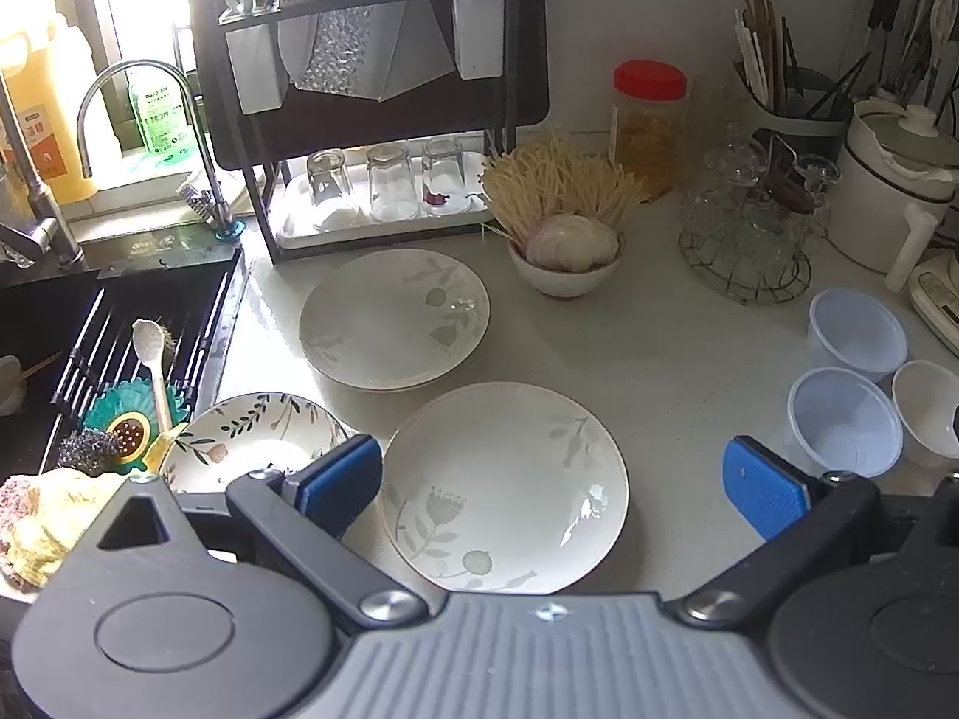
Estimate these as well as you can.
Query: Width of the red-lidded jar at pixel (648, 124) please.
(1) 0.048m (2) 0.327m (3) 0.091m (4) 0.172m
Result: 3
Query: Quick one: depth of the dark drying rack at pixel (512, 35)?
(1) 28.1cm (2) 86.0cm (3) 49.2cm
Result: 3
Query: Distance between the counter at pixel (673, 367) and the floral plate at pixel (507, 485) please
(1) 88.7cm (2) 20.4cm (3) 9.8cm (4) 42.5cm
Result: 2
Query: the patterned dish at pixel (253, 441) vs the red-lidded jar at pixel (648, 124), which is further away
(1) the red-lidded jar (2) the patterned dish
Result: 1
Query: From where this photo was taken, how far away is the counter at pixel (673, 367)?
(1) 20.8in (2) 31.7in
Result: 1
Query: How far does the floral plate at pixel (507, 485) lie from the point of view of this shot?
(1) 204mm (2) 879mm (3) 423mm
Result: 3
